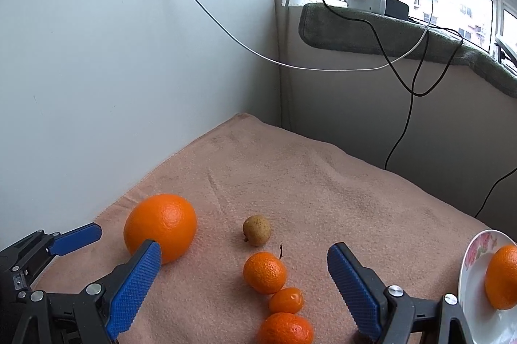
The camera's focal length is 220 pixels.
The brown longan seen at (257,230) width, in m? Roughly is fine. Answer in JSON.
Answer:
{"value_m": 0.03}
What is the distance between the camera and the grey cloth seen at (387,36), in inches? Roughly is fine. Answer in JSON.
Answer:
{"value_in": 10}
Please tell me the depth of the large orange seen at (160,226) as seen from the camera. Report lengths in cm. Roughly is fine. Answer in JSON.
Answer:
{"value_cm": 18}
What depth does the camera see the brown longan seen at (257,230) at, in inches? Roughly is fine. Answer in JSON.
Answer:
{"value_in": 8}
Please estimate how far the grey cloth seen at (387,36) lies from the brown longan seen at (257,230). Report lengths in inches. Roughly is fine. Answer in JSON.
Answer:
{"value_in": 14}
